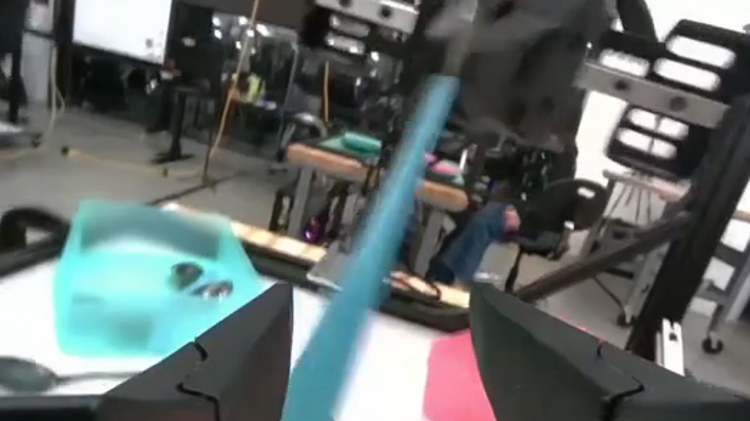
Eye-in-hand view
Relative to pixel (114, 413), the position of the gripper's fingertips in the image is higher.
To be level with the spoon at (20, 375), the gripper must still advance 19 cm.
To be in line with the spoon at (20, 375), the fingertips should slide 25 cm left.
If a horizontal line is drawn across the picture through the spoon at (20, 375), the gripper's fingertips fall above it.
